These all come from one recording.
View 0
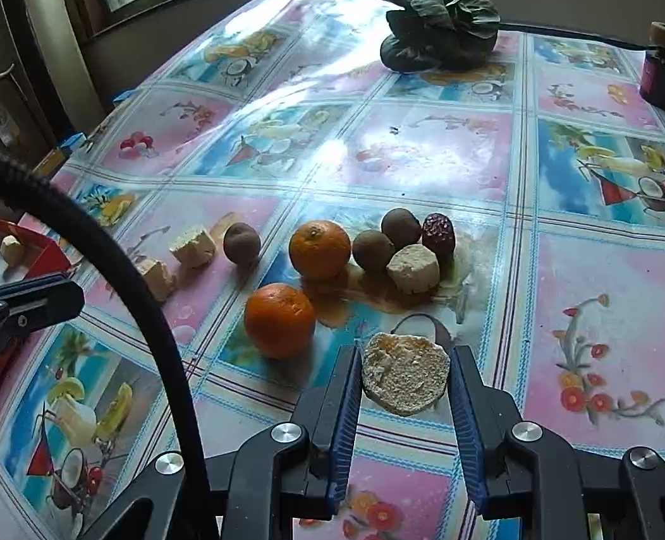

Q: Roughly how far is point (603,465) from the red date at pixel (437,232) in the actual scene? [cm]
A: That's roughly 15.6 cm.
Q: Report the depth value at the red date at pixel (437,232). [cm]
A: 20.2 cm from the camera.
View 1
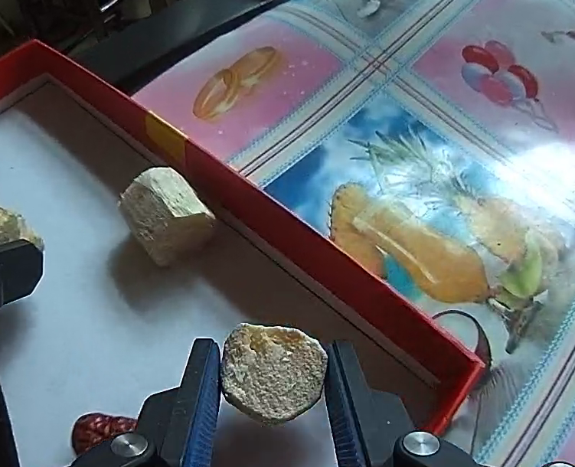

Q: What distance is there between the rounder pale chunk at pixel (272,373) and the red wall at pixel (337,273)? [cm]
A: Somewhere around 3.8 cm.
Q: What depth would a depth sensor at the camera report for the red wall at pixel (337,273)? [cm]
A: I'd estimate 14.0 cm.
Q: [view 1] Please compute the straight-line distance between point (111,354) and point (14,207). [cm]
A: About 8.8 cm apart.
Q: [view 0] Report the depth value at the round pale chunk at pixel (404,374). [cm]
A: 11.3 cm.
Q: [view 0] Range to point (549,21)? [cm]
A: 89.5 cm or so.
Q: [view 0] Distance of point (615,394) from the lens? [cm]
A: Looks like 13.3 cm.
